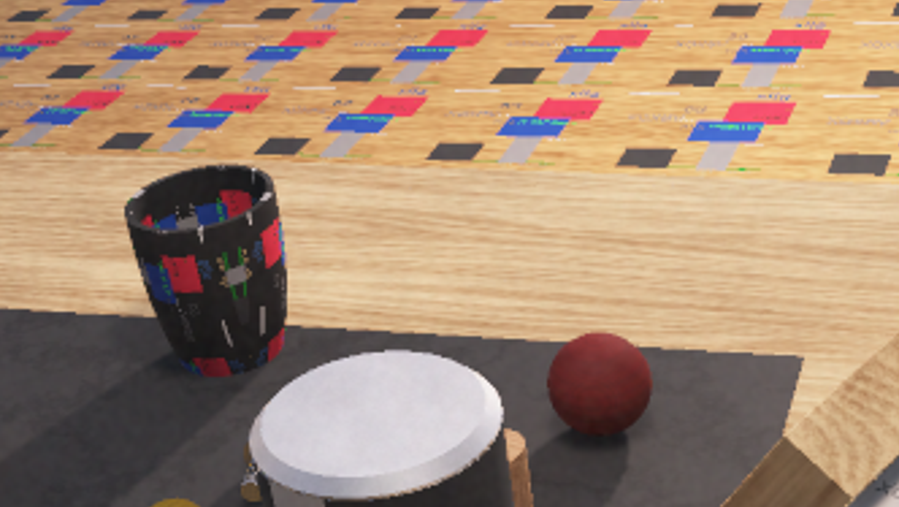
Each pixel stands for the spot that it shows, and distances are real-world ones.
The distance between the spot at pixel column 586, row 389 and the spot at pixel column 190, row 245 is 0.18 meters.
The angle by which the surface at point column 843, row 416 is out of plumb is 57 degrees.
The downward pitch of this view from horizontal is 27 degrees.
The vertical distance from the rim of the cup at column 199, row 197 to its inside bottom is 0.07 meters.
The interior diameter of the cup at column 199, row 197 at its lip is 0.06 meters.
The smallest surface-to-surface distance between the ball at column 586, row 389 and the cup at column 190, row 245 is 0.13 meters.
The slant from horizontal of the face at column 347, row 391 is 0 degrees.
